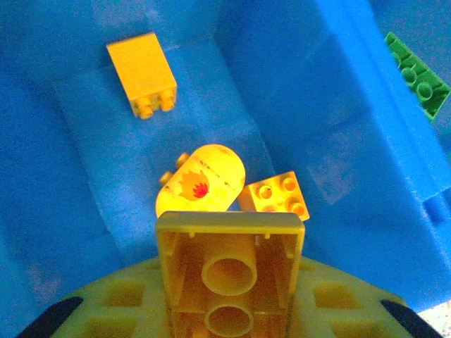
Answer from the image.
Tell me the name of whichever is closer to the gripper's fingertips, the yellow brick at (139, 63) or the orange lego at (207, 182). Return JSON.
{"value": "orange lego"}
in this photo, which way does the yellow brick at (139, 63) have to slide to end up at the blue plastic tray at (290, 82): right or left? Return JSON.
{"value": "right"}
Picture-wise, is the blue plastic tray at (290, 82) up or down from the orange lego at (207, 182)? Return JSON.
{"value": "up"}
